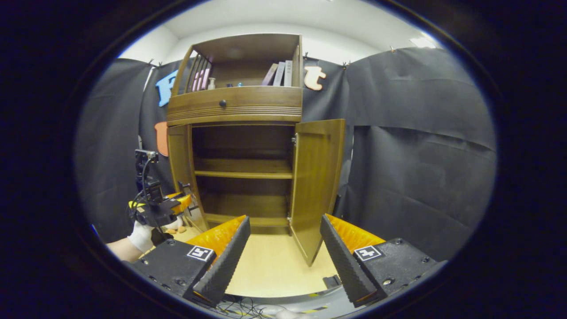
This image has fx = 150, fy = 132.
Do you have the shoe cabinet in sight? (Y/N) Y
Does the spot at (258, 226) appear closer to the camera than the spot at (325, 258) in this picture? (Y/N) N
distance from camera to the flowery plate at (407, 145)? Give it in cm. This photo doesn't show any flowery plate.
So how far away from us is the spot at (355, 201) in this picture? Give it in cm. Maybe 109.6 cm.
